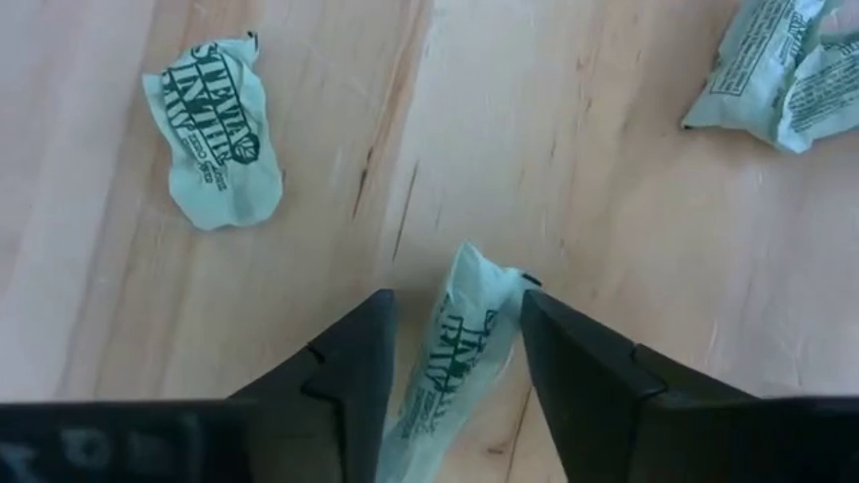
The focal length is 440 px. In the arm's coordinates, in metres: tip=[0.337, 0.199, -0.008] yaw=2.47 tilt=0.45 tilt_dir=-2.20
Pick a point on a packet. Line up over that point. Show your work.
Packet: at (204, 94)
Where the gripper would land: (470, 313)
Gap right in the picture ≈ -0.062 m
Gap up in the picture ≈ 0.050 m
Picture right, in the arm's axes = (cos(yaw), sin(yaw)) = (cos(2.47), sin(2.47)) = (-0.783, 0.622)
Picture up, in the arm's axes = (-sin(yaw), cos(yaw)) = (-0.622, -0.783)
Move = gap right × picture right + gap up × picture up = -0.062 × (-0.783, 0.622) + 0.050 × (-0.622, -0.783) = (0.017, -0.078) m
Target = tip + move = (0.337, 0.199) + (0.017, -0.078) = (0.354, 0.121) m
Length of the move = √(0.017² + (-0.078)²) = 0.080 m
Lined up before moving (within 0.02 m)? 0.080 ≥ 0.02, so no
